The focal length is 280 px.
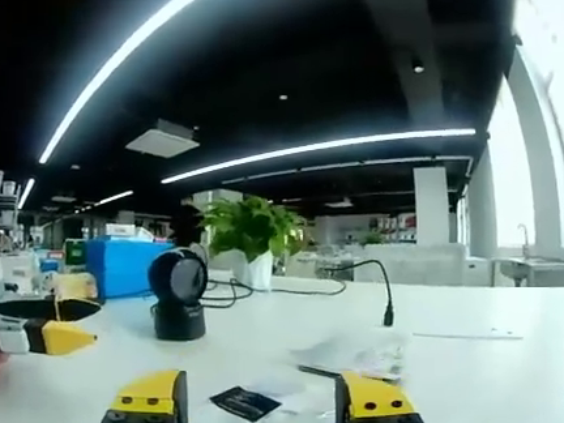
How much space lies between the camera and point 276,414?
0.180 m

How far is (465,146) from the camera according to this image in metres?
3.948

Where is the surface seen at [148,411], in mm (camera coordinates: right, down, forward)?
(-42, 62, 63)

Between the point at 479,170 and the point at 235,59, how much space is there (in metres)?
4.387

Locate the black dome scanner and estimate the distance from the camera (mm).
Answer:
(179, 294), 370 mm

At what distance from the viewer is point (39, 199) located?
4593mm

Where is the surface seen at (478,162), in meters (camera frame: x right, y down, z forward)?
(3.650, -1.029, 4.183)

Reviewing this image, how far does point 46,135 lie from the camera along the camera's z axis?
3183mm

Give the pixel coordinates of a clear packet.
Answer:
[360,349]

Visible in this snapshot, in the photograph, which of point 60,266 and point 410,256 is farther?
point 410,256

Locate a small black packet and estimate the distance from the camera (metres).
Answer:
(246, 402), 0.197 metres

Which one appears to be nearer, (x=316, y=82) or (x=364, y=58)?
(x=364, y=58)

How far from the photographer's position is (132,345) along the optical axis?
315 millimetres

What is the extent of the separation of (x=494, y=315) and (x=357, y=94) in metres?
3.167

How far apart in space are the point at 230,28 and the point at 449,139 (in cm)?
362.4

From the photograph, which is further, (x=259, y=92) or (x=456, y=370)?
(x=259, y=92)

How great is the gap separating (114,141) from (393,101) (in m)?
4.257

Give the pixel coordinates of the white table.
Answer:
[518, 392]

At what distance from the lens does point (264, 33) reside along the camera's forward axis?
218.2 cm

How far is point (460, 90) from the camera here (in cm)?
262.8

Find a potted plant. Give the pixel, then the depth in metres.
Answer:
(251, 229), 0.861 metres

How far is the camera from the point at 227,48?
2.375m
